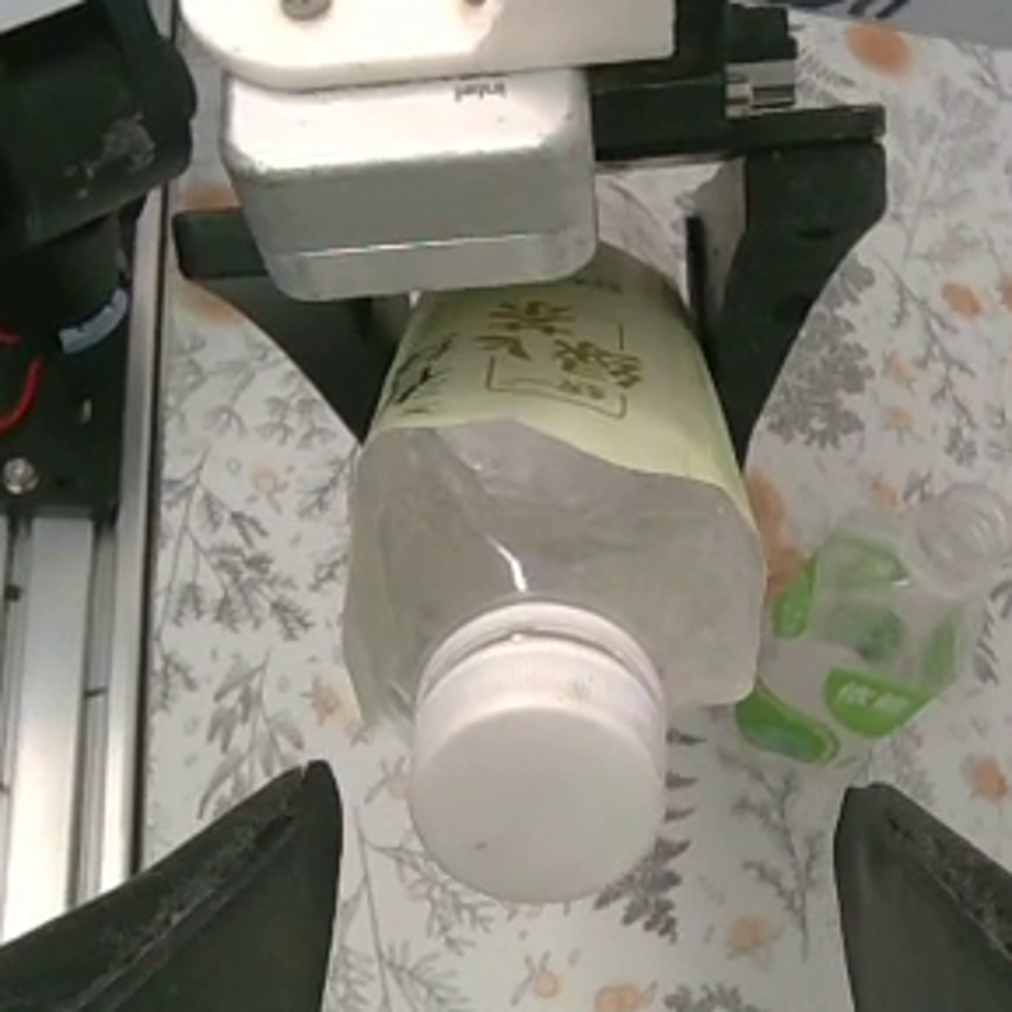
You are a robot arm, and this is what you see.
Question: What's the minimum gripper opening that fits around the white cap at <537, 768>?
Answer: 2.8 cm wide.

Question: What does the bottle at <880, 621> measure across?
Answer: I'd say 6.3 cm.

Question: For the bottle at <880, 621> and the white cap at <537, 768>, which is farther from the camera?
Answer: Farther: the bottle

